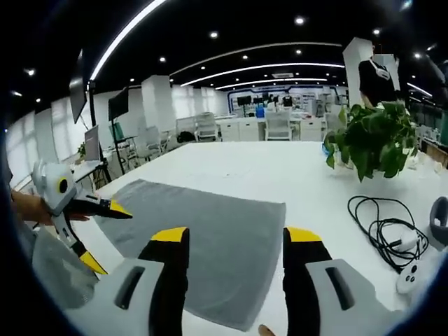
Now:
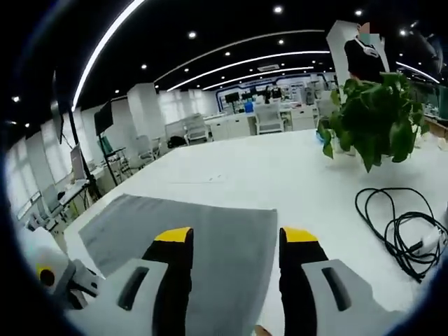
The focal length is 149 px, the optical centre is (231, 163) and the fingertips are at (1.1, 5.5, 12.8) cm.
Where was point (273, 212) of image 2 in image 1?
[282, 205]
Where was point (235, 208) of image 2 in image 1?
[250, 200]
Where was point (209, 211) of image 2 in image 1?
[225, 201]
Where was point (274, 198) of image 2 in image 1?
[283, 195]
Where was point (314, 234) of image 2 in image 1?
[317, 234]
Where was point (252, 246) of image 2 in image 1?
[262, 236]
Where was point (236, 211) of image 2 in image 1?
[250, 203]
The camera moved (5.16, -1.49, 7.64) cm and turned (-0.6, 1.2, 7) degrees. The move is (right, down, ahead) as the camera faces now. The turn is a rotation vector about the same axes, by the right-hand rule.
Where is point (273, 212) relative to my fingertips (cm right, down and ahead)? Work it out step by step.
Same point in image 1: (282, 205)
Lens distortion: small
With the camera's turn undone = (282, 205) rotated by (0.6, -1.2, -7) degrees = (283, 197)
Parallax in y = 197 - 212 = -15 px
Pixels from centre = 197 - 163 = 34 px
Depth = (focal length * move down - pixels from centre * move ahead) / parallax = (149 * (-1.49) - 34 * 7.64) / (-15) = (-222.01 - 259.76) / (-15) = -481.77 / (-15) = 32.1 cm
Right of the camera ≈ 9.6 cm
Down from the camera ≈ 11.2 cm
Offset = (right, down, depth) - fingertips = (9.6, 11.2, 32.1) - (1.1, 5.5, 12.8) = (8.5, 5.7, 19.3) cm
Between the fingers? no
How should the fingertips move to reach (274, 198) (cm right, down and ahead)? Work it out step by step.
Same point in image 1: (283, 195)
Lens distortion: small
With the camera's turn undone = (283, 195) rotated by (0.6, -1.2, -7) degrees = (283, 187)
Parallax in y = 187 - 198 = -11 px
Pixels from centre = 187 - 163 = 24 px
Depth = (focal length * move down - pixels from centre * move ahead) / parallax = (149 * (-1.49) - 24 * 7.64) / (-11) = (-222.01 - 183.36) / (-11) = -405.37 / (-11) = 36.9 cm
Right of the camera ≈ 11.2 cm
Down from the camera ≈ 9.1 cm
Offset = (right, down, depth) - fingertips = (11.2, 9.1, 36.9) - (1.1, 5.5, 12.8) = (10.1, 3.6, 24.1) cm
Between the fingers? no
